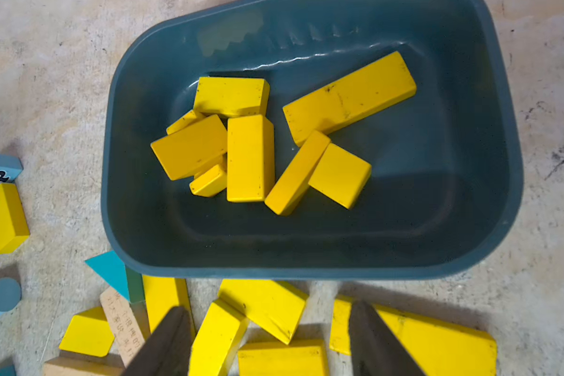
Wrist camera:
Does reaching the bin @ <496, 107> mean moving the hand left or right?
Right.
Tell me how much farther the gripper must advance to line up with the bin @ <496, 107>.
90 millimeters.
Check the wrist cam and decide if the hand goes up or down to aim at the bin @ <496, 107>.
Up.
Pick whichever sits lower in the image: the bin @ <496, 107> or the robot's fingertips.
The robot's fingertips.
